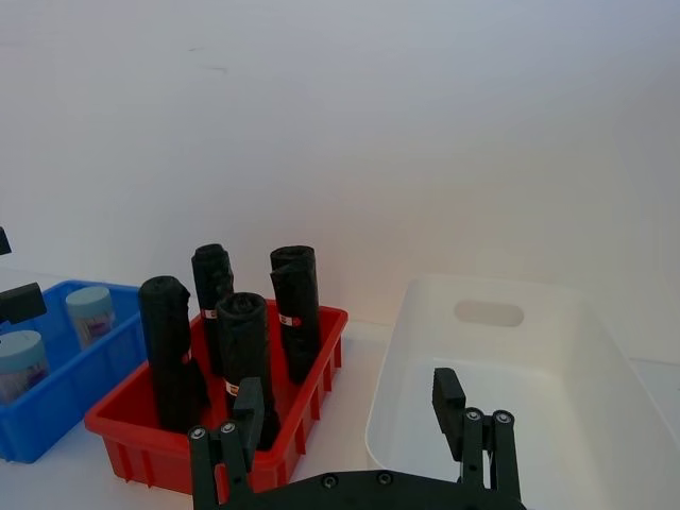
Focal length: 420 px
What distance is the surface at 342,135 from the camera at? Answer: 530 millimeters
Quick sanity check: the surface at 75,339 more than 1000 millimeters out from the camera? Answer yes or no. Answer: no
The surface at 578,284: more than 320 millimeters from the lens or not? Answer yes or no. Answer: yes
